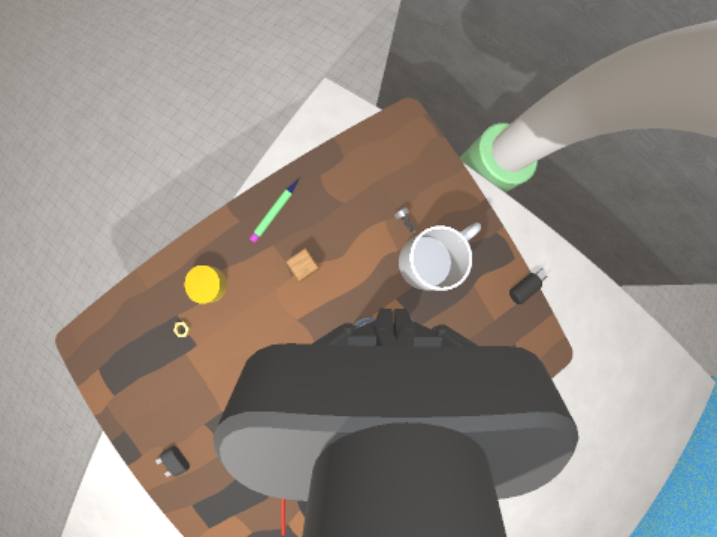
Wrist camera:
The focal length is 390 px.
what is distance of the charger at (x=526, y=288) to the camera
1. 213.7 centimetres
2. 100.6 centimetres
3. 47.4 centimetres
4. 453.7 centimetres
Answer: 3
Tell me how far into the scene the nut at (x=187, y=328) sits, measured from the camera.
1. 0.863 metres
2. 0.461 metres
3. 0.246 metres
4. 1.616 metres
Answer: 2
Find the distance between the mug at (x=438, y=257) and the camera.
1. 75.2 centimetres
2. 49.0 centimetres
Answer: 2
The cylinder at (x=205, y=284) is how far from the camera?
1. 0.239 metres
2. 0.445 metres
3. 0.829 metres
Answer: 2
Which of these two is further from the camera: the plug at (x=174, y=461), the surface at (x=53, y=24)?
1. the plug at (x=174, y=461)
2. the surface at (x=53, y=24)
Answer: 2
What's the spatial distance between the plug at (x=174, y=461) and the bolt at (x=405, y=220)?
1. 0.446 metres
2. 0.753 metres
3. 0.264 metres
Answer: 1
